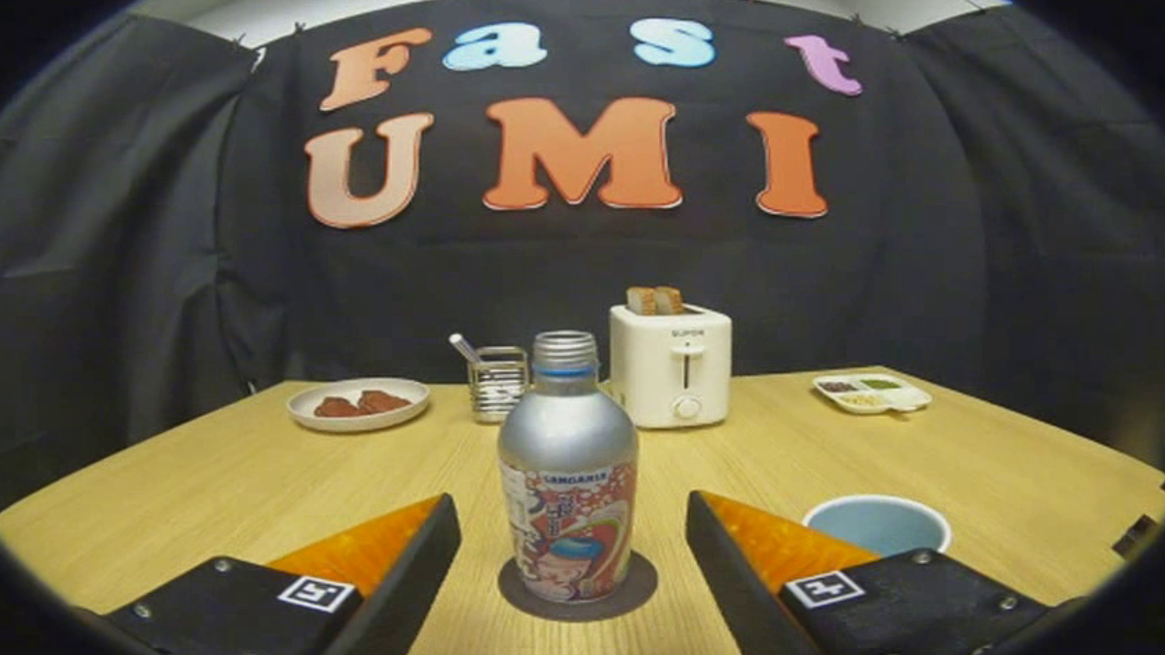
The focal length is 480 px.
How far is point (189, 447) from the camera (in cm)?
39.3
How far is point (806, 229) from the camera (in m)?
0.723
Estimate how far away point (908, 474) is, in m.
0.282
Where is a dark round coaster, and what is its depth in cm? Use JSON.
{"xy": [636, 587], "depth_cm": 20.1}
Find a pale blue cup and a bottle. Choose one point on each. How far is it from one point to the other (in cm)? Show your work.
Pale blue cup: at (876, 522), depth ≈ 15.9 cm
Bottle: at (568, 439), depth ≈ 16.7 cm
Difference in the image plane ≈ 15.3 cm
Depth difference = 16.7 - 15.9 = 0.8 cm
Distance = √(difference in the image plane² + depth difference²) = √(15.3² + 0.8²) = 15.3 cm
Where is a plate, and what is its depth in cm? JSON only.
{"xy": [863, 391], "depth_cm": 49.9}
